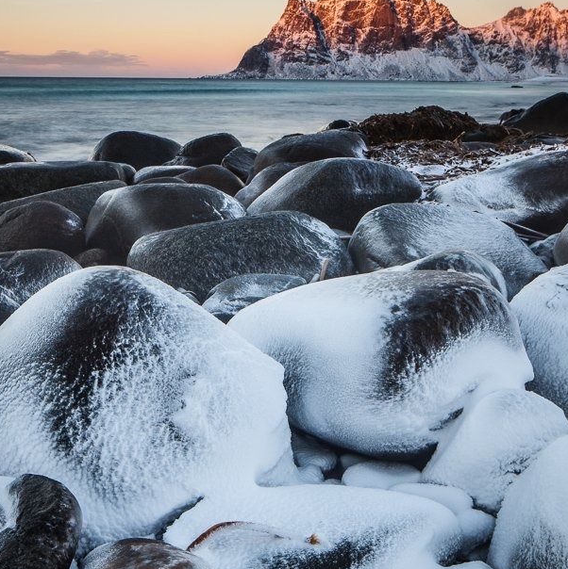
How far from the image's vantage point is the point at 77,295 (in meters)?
1.86

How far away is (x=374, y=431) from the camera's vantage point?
1.90m

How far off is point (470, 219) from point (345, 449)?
1.91 metres

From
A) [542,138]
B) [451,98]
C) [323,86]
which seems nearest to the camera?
[542,138]

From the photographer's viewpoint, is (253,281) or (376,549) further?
(253,281)

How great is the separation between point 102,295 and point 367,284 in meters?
0.77

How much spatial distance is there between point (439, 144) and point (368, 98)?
27.5 meters

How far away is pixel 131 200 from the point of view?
447 cm

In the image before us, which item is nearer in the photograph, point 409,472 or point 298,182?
point 409,472

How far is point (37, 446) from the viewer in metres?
1.65

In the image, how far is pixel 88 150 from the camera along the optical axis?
12694 millimetres

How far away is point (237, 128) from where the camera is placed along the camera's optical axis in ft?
54.0

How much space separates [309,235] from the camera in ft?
11.9

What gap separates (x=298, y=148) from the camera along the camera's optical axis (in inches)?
263

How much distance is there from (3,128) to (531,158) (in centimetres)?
1432

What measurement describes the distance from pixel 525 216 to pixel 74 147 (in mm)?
10266

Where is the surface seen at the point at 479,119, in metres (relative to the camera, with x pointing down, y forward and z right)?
(-4.02, 18.88, 4.77)

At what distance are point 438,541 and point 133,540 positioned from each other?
67 centimetres

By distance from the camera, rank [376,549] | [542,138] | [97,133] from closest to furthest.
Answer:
[376,549]
[542,138]
[97,133]

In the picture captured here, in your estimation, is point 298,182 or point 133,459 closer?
point 133,459

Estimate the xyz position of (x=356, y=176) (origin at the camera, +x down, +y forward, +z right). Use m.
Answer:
(-0.64, 4.49, 0.42)

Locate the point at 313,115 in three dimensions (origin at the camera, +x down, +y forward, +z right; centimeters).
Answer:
(-447, 2002, 74)

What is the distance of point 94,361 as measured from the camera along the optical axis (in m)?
1.73
